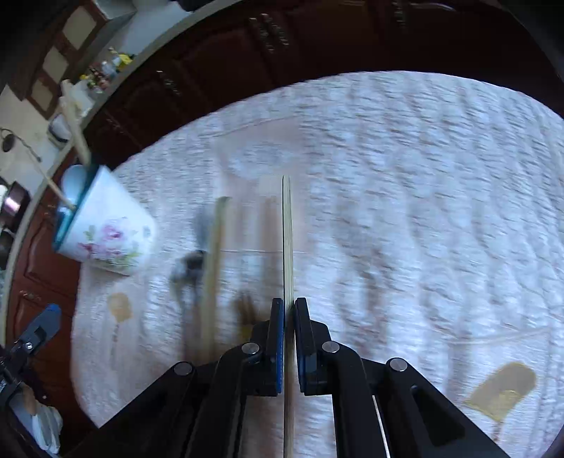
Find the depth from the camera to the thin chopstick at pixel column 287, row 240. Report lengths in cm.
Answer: 14.4 cm
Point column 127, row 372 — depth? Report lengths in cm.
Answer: 16.4 cm
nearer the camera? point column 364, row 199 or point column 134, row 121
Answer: Point column 364, row 199
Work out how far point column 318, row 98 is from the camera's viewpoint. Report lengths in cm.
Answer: 15.7 cm
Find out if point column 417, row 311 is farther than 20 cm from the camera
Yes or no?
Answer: No
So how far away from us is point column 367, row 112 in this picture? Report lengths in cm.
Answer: 14.5 cm
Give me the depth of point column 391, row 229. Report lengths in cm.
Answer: 13.3 cm
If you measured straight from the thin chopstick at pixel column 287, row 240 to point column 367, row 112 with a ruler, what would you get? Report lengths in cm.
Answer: 12.7 cm
